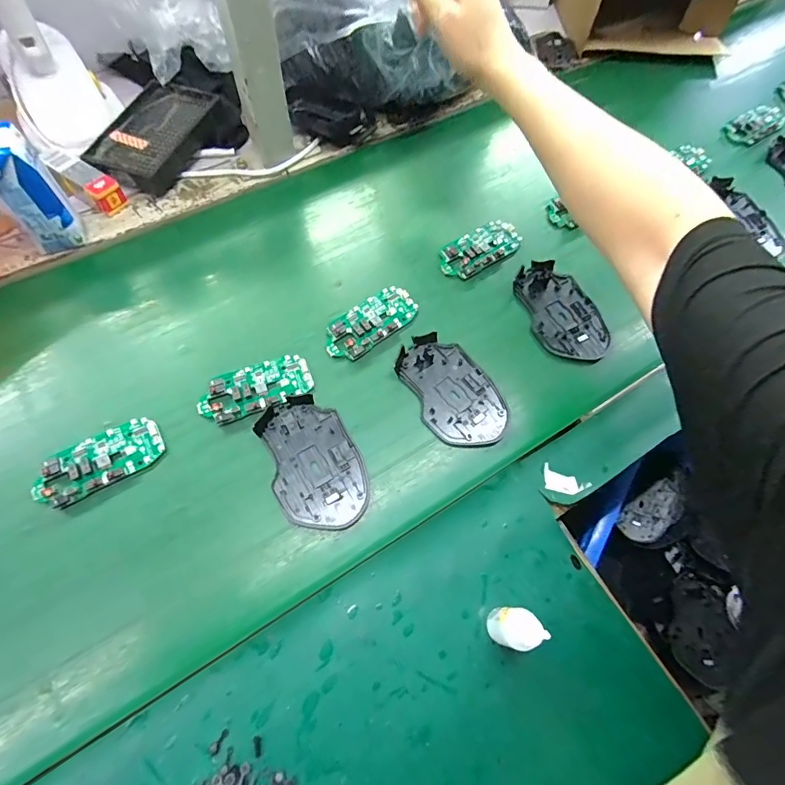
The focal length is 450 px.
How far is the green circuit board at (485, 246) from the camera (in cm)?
47.6
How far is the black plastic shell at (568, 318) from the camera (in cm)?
45.1
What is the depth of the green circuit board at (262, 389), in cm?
39.5
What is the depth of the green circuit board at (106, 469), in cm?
36.3
